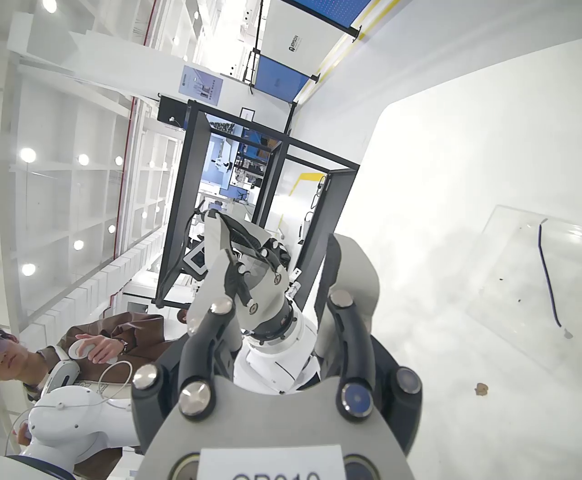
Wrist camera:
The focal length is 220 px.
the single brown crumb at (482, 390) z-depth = 0.2 m
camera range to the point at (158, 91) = 3.0 m
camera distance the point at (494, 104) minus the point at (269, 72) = -2.6 m
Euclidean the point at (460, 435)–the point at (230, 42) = 5.6 m
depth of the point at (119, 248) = 4.5 m
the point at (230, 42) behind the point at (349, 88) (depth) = 1.9 m
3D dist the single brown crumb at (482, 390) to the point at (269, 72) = 3.6 m
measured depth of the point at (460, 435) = 0.2 m
